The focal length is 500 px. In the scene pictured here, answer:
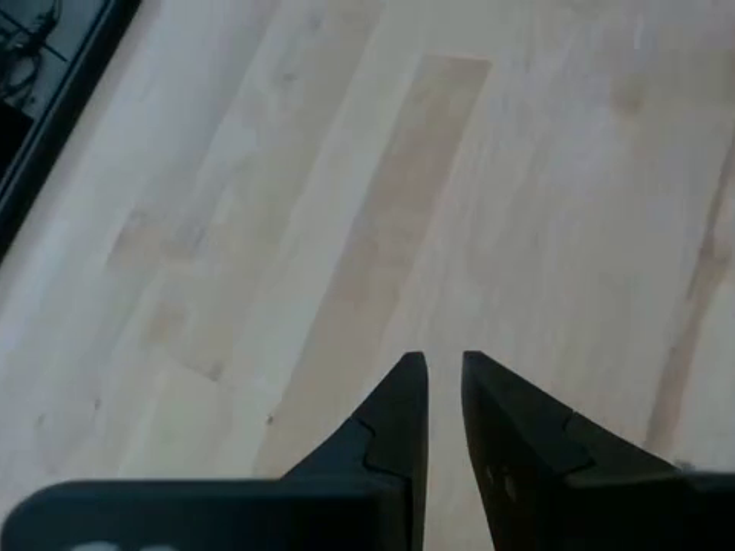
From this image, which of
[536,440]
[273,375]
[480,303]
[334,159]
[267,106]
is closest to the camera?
[536,440]

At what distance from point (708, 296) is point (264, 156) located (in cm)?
28.6

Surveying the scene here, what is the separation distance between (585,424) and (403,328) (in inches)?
8.41

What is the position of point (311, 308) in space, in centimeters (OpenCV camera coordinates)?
(-3.4, 2.0, 30.7)

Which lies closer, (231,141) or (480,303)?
(480,303)

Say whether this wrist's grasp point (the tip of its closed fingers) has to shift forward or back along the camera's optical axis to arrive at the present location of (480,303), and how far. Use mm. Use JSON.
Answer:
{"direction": "forward", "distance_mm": 160}

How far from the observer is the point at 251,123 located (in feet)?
1.222

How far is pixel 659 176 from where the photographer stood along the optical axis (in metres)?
0.253

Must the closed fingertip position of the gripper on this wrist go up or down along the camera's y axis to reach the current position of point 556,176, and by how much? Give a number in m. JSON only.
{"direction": "up", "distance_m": 0.076}

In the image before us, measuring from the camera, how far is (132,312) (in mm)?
359

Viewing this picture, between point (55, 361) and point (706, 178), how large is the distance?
17.23 inches

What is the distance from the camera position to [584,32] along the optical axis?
0.295 meters

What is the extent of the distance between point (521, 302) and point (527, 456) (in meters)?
0.204

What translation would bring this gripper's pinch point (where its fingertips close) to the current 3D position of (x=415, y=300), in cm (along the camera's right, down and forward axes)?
(1.2, -0.6, 17.4)

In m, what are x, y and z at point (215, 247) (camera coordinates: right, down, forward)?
(-0.105, -0.020, 0.350)

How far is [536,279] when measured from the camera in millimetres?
261

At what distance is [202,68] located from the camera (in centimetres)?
41.1

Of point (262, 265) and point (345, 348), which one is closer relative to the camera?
point (345, 348)

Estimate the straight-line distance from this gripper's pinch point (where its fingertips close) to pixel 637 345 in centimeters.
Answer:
17.1

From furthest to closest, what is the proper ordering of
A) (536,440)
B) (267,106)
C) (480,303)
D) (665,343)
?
1. (267,106)
2. (480,303)
3. (665,343)
4. (536,440)

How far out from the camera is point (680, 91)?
0.263 meters

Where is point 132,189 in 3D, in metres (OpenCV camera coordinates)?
(-0.184, -0.068, 0.398)

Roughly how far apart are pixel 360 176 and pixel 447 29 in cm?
11.8

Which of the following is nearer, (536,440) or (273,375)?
(536,440)

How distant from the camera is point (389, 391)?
8.4 cm

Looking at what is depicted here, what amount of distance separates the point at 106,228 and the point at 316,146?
183 mm

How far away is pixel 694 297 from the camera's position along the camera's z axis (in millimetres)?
230
